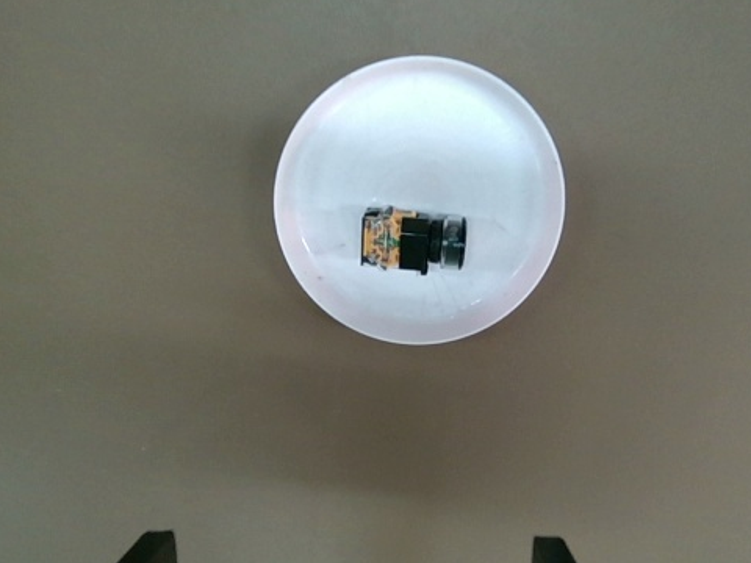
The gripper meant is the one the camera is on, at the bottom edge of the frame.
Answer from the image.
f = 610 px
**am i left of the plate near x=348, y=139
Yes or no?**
no

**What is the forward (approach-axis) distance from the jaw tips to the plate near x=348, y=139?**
237 mm forward.

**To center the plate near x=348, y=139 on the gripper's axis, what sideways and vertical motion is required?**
19 mm left, 154 mm up.

